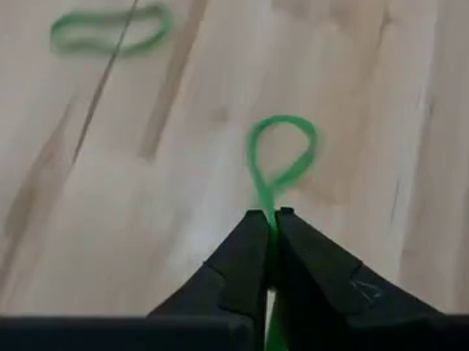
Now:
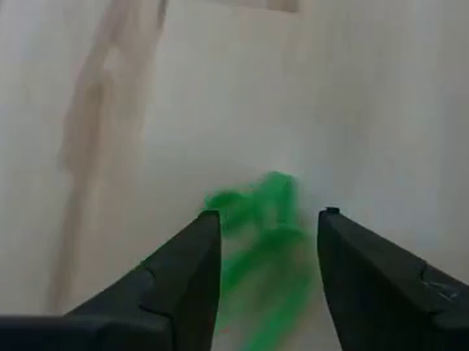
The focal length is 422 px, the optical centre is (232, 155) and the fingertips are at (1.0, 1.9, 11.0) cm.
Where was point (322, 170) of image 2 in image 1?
[149, 262]
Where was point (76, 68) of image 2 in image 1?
[21, 177]
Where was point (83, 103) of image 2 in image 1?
[23, 197]
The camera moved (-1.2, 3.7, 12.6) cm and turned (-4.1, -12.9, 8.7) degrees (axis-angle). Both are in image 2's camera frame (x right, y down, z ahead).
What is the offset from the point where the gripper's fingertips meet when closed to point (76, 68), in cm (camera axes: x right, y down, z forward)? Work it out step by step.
Match in image 1: (21, 177)
Lens distortion: small
With the camera's turn undone = (21, 177) rotated by (4.1, 12.9, -8.7) degrees = (133, 168)
Parallax in y = 168 - 68 = 100 px
Pixels from centre = 168 - 155 = 13 px
Depth = (focal length · move down - pixels from centre · move ahead) / parallax = (422 · 3.7 - 13 · 12.6) / 100 = (1561.4 - 163.8) / 100 = 1397.6 / 100 = 14.0 cm
Right of the camera = (x - centre x) · depth / focal length = (76 - 232) · 14.0 / 422 = -5.2 cm
Down from the camera = (y - centre y) · depth / focal length = (68 - 155) · 14.0 / 422 = -2.9 cm
From the fingertips = (right, down, depth) - fingertips = (-5.2, -2.9, 14.0) - (1.0, 1.9, 11.0) = (-6.2, -4.8, 3.0) cm
Between the fingers? no
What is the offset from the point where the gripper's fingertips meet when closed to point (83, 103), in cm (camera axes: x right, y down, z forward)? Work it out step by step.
Match in image 1: (23, 197)
Lens distortion: small
With the camera's turn undone = (23, 197) rotated by (4.1, 12.9, -8.7) degrees = (137, 186)
Parallax in y = 186 - 103 = 83 px
Pixels from centre = 186 - 155 = 31 px
Depth = (focal length · move down - pixels from centre · move ahead) / parallax = (422 · 3.7 - 31 · 12.6) / 83 = (1561.4 - 390.6) / 83 = 1170.8 / 83 = 14.1 cm
Right of the camera = (x - centre x) · depth / focal length = (83 - 232) · 14.1 / 422 = -5.0 cm
Down from the camera = (y - centre y) · depth / focal length = (103 - 155) · 14.1 / 422 = -1.7 cm
From the fingertips = (right, down, depth) - fingertips = (-5.0, -1.7, 14.1) - (1.0, 1.9, 11.0) = (-6.0, -3.6, 3.1) cm
Between the fingers? no
